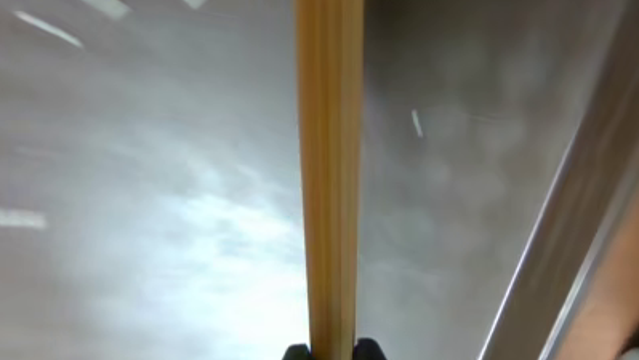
lens-to-pixel (120,280) distance: 17.5 centimetres
nearer item, pixel (252,276) vs pixel (594,119): pixel (594,119)
pixel (596,216) range from camera: 15.7 centimetres
